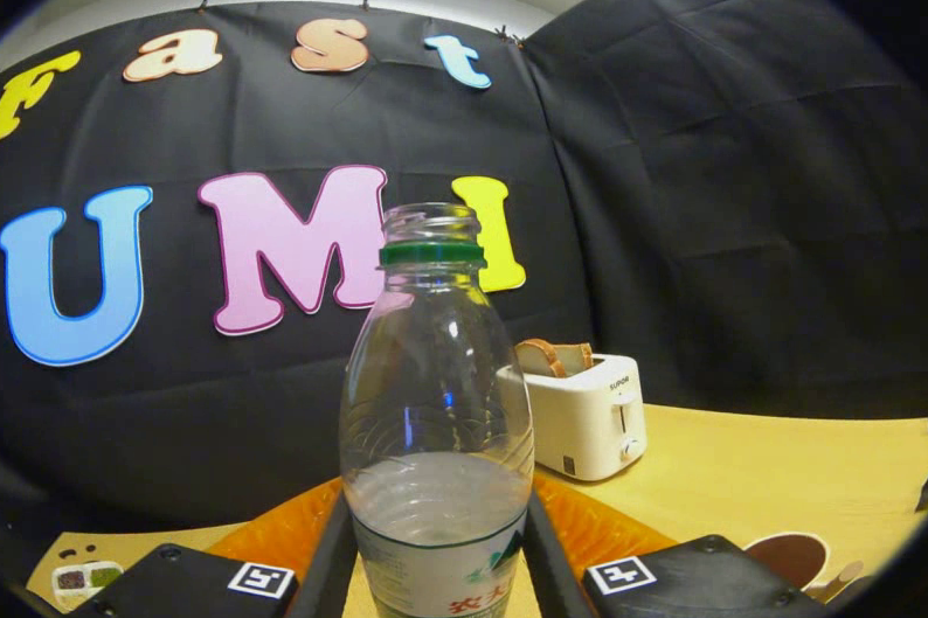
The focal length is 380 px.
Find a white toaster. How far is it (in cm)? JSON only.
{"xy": [587, 403], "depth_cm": 41.0}
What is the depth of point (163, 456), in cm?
43.0
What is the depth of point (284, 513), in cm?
10.4
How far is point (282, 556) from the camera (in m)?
0.078
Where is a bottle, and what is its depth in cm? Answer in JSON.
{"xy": [436, 412], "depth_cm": 9.3}
